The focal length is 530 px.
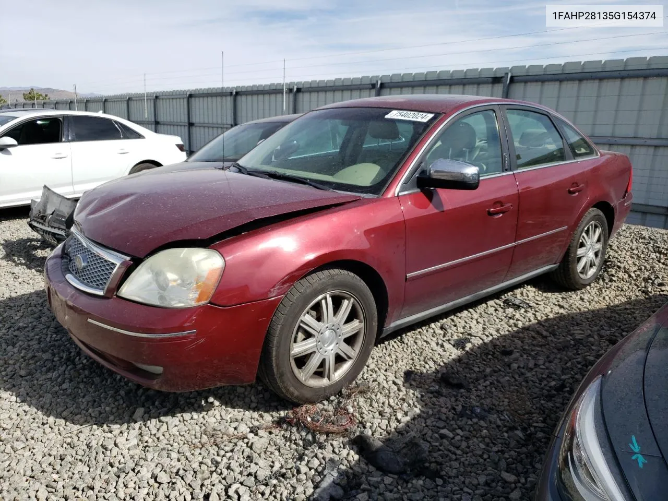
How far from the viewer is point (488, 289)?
3.83 meters

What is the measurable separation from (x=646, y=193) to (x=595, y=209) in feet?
16.4

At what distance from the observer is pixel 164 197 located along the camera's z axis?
2973 millimetres

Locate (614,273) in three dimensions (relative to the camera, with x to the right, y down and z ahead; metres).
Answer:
(2.72, 0.22, 5.16)

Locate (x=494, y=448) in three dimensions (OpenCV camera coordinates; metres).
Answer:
(0.80, 0.99, 2.66)

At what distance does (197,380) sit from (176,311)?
376 mm

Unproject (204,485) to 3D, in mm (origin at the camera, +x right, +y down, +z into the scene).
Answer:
(-571, 1039, 2352)

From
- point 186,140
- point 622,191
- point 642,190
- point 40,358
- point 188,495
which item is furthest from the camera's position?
point 186,140

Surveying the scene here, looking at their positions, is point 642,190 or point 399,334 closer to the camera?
point 399,334

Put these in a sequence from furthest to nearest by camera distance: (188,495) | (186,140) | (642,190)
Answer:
(186,140), (642,190), (188,495)

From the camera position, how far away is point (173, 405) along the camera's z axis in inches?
115

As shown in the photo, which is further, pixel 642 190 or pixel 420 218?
pixel 642 190

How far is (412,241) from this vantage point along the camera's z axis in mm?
3100

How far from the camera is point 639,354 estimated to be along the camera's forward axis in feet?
6.86

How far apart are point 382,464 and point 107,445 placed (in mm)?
1331

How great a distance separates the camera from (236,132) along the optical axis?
707cm

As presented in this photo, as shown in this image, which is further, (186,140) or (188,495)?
(186,140)

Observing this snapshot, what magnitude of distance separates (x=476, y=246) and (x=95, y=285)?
7.53ft

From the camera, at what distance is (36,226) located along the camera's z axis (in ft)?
16.8

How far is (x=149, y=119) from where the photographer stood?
19.7 meters

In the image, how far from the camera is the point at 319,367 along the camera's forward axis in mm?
2883

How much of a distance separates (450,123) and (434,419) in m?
1.84

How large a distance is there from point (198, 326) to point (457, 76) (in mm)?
9193
